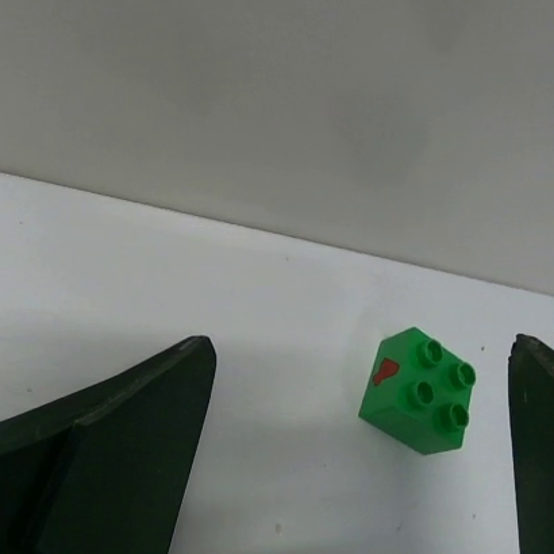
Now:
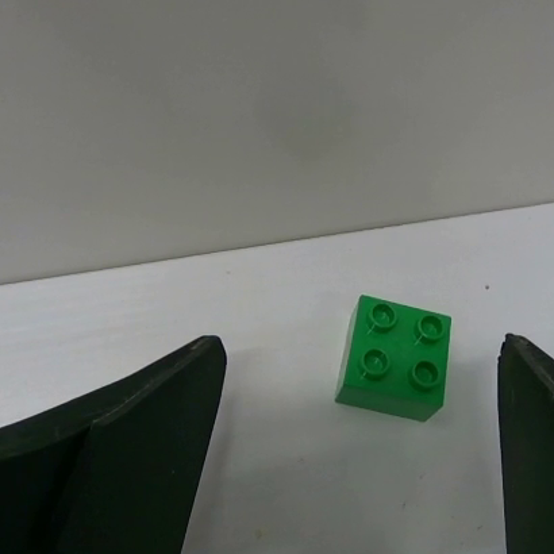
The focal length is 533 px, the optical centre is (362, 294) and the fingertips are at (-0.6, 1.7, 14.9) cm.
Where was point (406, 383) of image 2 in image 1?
[437, 418]
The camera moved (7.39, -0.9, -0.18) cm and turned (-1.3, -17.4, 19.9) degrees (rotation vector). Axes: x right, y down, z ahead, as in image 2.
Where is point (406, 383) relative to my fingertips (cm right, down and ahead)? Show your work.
Match in image 1: (437, 418)
Lens distortion: small
Without the rotation = (437, 418) rotated by (1.3, 17.4, -19.9) degrees = (653, 352)
Parallax in x = 653 - 406 = 247 px
Pixels from centre = 653 - 362 = 291 px
Depth = (focal length * move right - pixels from centre * move ahead) / parallax = (533 * 7.39 - 291 * (-0.18)) / 247 = (3938.87 - (-52.38)) / 247 = 3991.25 / 247 = 16.2 cm
Right of the camera = (x - centre x) * depth / focal length = (406 - 362) * 16.2 / 533 = 1.3 cm
Down from the camera = (y - centre y) * depth / focal length = (383 - 294) * 16.2 / 533 = 2.7 cm
Offset = (right, down, depth) - fingertips = (1.3, 2.7, 16.2) - (-0.6, 1.7, 14.9) = (1.9, 1.0, 1.3) cm
Between the fingers? maybe
